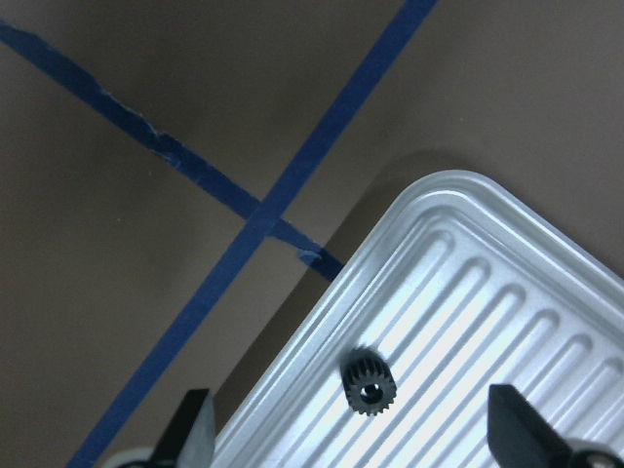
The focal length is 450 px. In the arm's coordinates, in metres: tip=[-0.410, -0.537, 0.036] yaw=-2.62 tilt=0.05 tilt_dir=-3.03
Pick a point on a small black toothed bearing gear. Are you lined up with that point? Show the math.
Small black toothed bearing gear: pixel (369, 384)
Where the gripper would land: (337, 357)
Gap right in the picture ≈ 0.011 m
Gap up in the picture ≈ -0.005 m
Picture right, in the arm's axes = (cos(yaw), sin(yaw)) = (cos(-2.62), sin(-2.62)) = (-0.867, -0.498)
Picture up, in the arm's axes = (-sin(yaw), cos(yaw)) = (0.498, -0.867)
Move = gap right · picture right + gap up · picture up = 0.011 · (-0.867, -0.498) + (-0.005) · (0.498, -0.867) = (-0.012, -0.001) m
New position = tip + move = (-0.410, -0.537) + (-0.012, -0.001) = (-0.422, -0.538) m
Length of the move = √((-0.012)² + (-0.001)²) = 0.012 m
Lined up (within 0.02 m)? 0.012 < 0.02, so yes
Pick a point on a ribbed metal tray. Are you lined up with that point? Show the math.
Ribbed metal tray: pixel (471, 294)
Where the gripper would land: (337, 357)
Gap right in the picture ≈ 0.057 m
Gap up in the picture ≈ 0.026 m
Picture right, in the arm's axes = (cos(yaw), sin(yaw)) = (cos(-2.62), sin(-2.62)) = (-0.867, -0.498)
Picture up, in the arm's axes = (-sin(yaw), cos(yaw)) = (0.498, -0.867)
Move = gap right · picture right + gap up · picture up = 0.057 · (-0.867, -0.498) + 0.026 · (0.498, -0.867) = (-0.036, -0.051) m
New position = tip + move = (-0.410, -0.537) + (-0.036, -0.051) = (-0.446, -0.588) m
Length of the move = √((-0.036)² + (-0.051)²) = 0.062 m
Lined up (within 0.02 m)? 0.062 ≥ 0.02, so no
